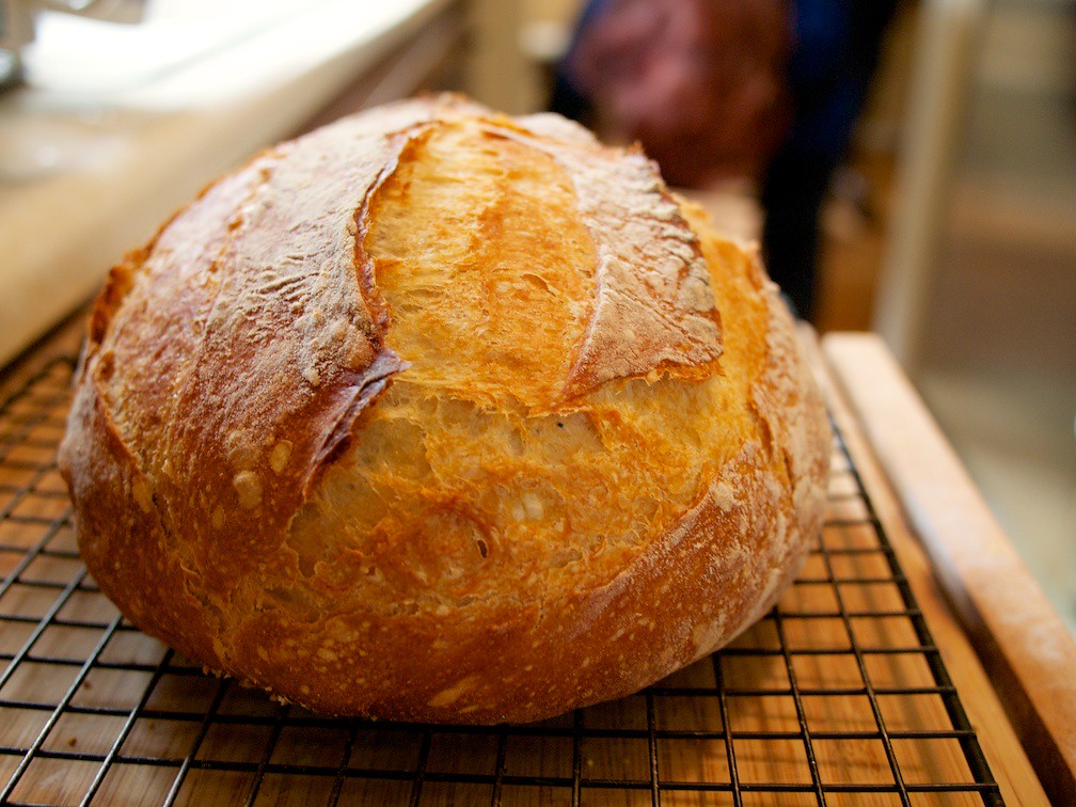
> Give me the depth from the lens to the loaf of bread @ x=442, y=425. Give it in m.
~0.392 m
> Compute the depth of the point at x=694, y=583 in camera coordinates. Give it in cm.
~40.3 cm
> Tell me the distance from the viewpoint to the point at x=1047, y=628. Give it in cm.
~45.3 cm
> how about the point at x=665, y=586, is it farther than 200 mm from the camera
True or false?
true
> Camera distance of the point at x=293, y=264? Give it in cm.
~41.2 cm
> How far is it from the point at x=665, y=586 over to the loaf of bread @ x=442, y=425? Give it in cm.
~7.8 cm
